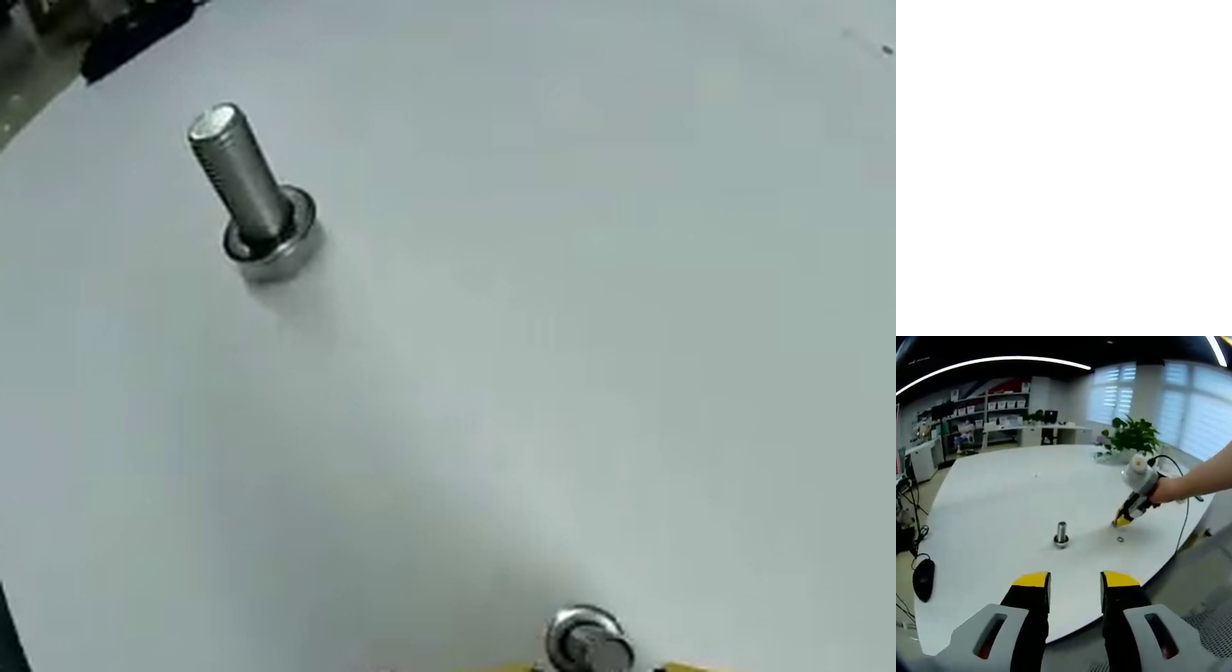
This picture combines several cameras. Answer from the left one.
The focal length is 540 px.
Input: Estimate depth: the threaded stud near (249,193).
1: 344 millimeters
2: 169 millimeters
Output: 2
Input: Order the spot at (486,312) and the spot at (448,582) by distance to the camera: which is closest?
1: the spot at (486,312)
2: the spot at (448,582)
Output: 2
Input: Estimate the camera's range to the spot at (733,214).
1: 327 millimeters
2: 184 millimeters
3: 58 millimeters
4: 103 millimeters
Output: 2
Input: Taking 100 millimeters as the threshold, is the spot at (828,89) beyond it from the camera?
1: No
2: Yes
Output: 2
